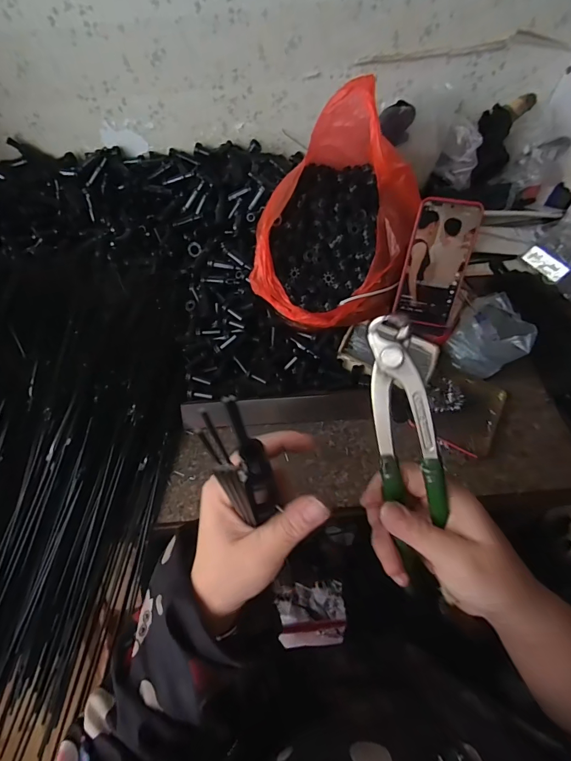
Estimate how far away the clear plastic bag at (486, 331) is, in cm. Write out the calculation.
Edge pixels: (457, 368), (517, 312)
Real size ~ 12.0 cm
Size in pixels = sqrt((517 - 457)**2 + (368 - 312)**2) = 82 px
Focal length ~ 380 px
Distance = focal length * real size / size in pixels = 380 * 12.0 / 82 = 55.6 cm
